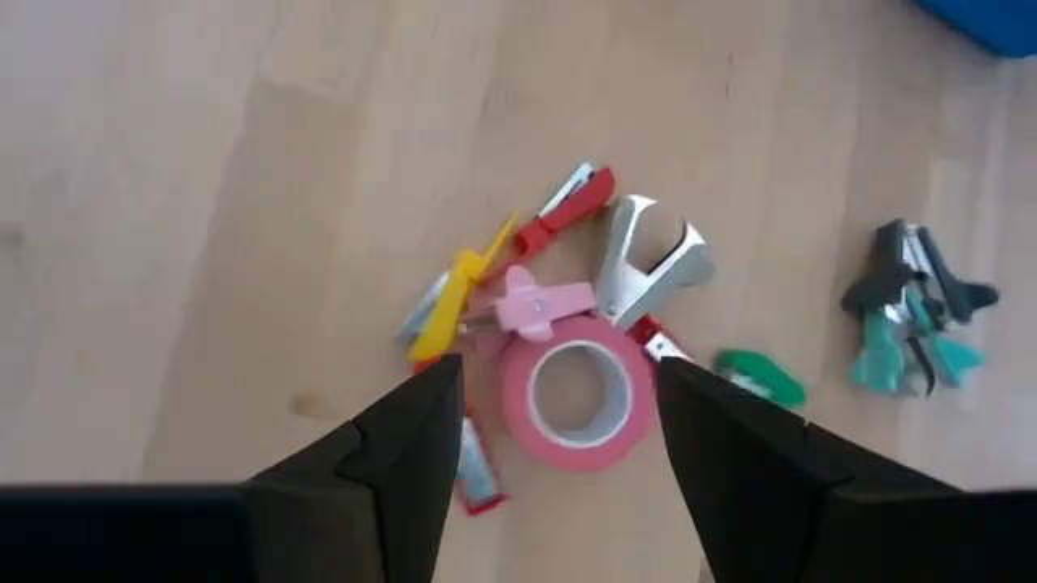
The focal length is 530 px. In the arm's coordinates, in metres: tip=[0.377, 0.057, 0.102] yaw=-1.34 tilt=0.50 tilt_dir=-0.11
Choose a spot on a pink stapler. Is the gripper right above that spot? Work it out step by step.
Pink stapler: pixel (535, 308)
Where the gripper would land: (499, 365)
Gap right in the picture ≈ 0.009 m
Gap up in the picture ≈ 0.021 m
Picture right, in the arm's axes = (cos(yaw), sin(yaw)) = (cos(-1.34), sin(-1.34)) = (0.229, -0.973)
Picture up, in the arm's axes = (-sin(yaw), cos(yaw)) = (0.973, 0.229)
Move = gap right × picture right + gap up × picture up = 0.009 × (0.229, -0.973) + 0.021 × (0.973, 0.229) = (0.022, -0.004) m
Goal = tip + move = (0.377, 0.057) + (0.022, -0.004) = (0.399, 0.053) m
Length of the move = √(0.022² + (-0.004)²) = 0.022 m
Lined up (within 0.02 m)? 0.022 ≥ 0.02, so no
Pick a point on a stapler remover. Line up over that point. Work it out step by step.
Stapler remover: pixel (632, 285)
Where the gripper would land: (499, 365)
Gap right in the picture ≈ 0.056 m
Gap up in the picture ≈ 0.032 m
Picture right, in the arm's axes = (cos(yaw), sin(yaw)) = (cos(-1.34), sin(-1.34)) = (0.229, -0.973)
Picture up, in the arm's axes = (-sin(yaw), cos(yaw)) = (0.973, 0.229)
Move = gap right × picture right + gap up × picture up = 0.056 × (0.229, -0.973) + 0.032 × (0.973, 0.229) = (0.044, -0.047) m
Goal = tip + move = (0.377, 0.057) + (0.044, -0.047) = (0.421, 0.010) m
Length of the move = √(0.044² + (-0.047)²) = 0.064 m
Lined up before moving (within 0.02 m)? 0.064 ≥ 0.02, so no
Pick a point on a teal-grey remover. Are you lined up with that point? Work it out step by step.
Teal-grey remover: pixel (913, 305)
Where the gripper would land: (499, 365)
Gap right in the picture ≈ 0.195 m
Gap up in the picture ≈ 0.027 m
Picture right, in the arm's axes = (cos(yaw), sin(yaw)) = (cos(-1.34), sin(-1.34)) = (0.229, -0.973)
Picture up, in the arm's axes = (-sin(yaw), cos(yaw)) = (0.973, 0.229)
Move = gap right × picture right + gap up × picture up = 0.195 × (0.229, -0.973) + 0.027 × (0.973, 0.229) = (0.071, -0.184) m
Goal = tip + move = (0.377, 0.057) + (0.071, -0.184) = (0.448, -0.127) m
Length of the move = √(0.071² + (-0.184)²) = 0.197 m
Lined up (within 0.02 m)? 0.197 ≥ 0.02, so no
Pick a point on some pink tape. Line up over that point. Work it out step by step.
Pink tape: pixel (566, 402)
Where the gripper would land: (499, 365)
Gap right in the picture ≈ 0.031 m
Gap up in the picture ≈ -0.017 m
Picture right, in the arm's axes = (cos(yaw), sin(yaw)) = (cos(-1.34), sin(-1.34)) = (0.229, -0.973)
Picture up, in the arm's axes = (-sin(yaw), cos(yaw)) = (0.973, 0.229)
Move = gap right × picture right + gap up × picture up = 0.031 × (0.229, -0.973) + (-0.017) × (0.973, 0.229) = (-0.009, -0.034) m
Goal = tip + move = (0.377, 0.057) + (-0.009, -0.034) = (0.368, 0.023) m
Length of the move = √((-0.009)² + (-0.034)²) = 0.035 m
Lined up before moving (within 0.02 m)? 0.035 ≥ 0.02, so no
